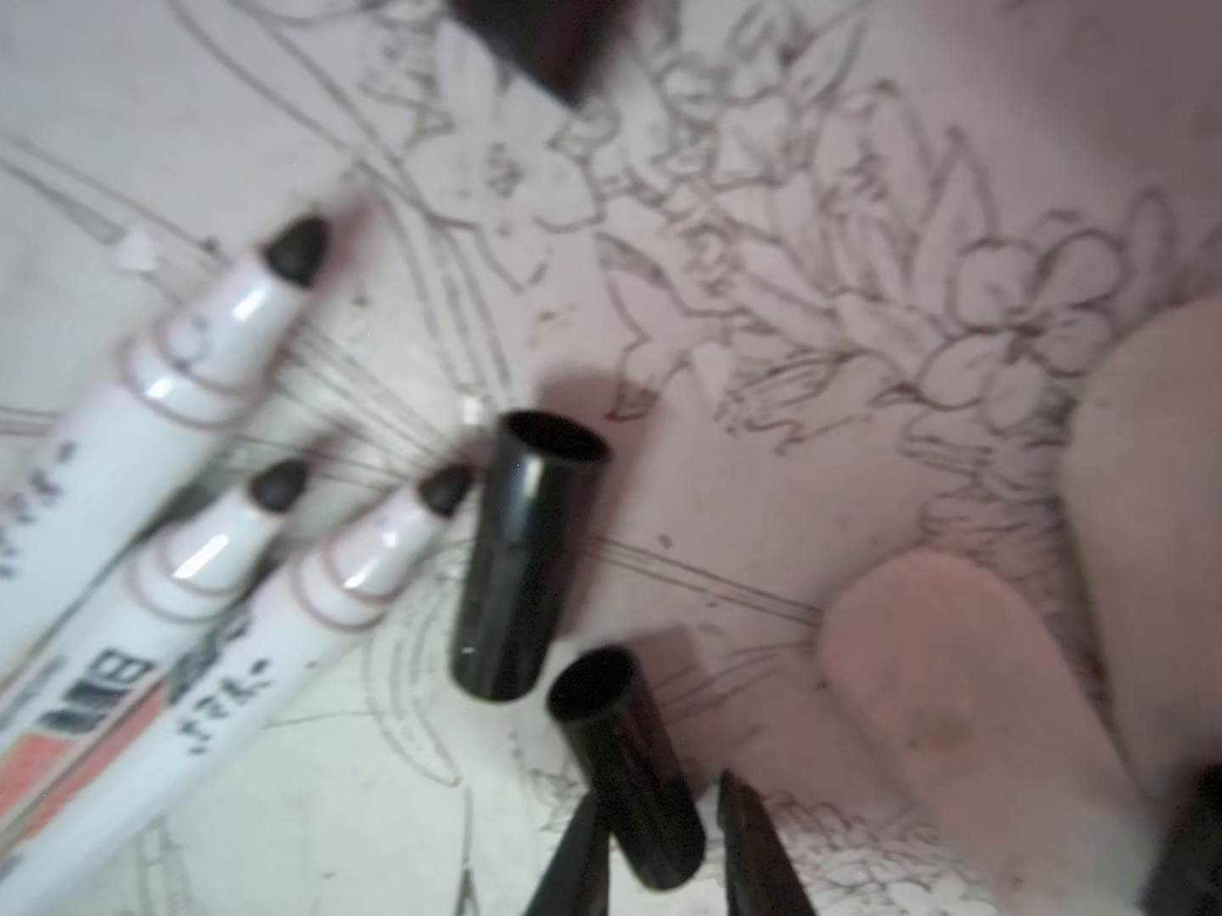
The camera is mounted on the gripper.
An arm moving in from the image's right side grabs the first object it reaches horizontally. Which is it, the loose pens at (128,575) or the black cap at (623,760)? the black cap
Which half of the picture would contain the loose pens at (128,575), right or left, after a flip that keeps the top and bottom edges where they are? right
